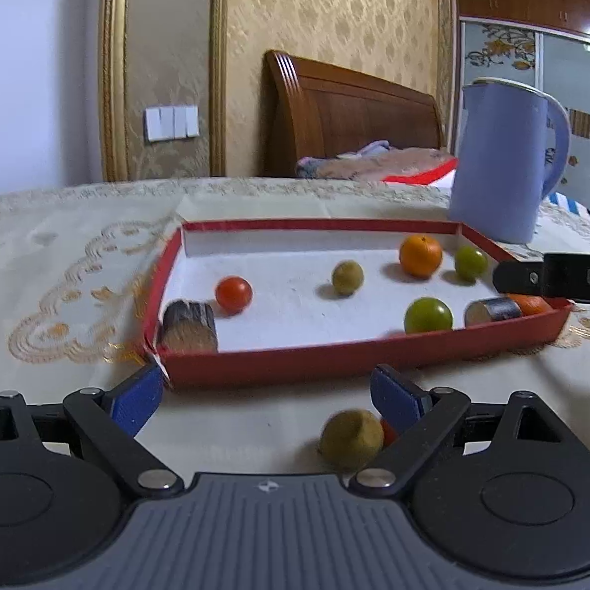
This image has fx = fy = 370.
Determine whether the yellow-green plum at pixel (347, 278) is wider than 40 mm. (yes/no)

No.

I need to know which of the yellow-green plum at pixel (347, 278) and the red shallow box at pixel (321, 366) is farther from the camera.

yellow-green plum

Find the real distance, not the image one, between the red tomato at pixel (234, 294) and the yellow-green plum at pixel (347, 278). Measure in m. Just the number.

0.092

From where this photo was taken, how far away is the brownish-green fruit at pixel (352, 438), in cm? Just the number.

15.3

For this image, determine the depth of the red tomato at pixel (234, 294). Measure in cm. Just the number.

26.8

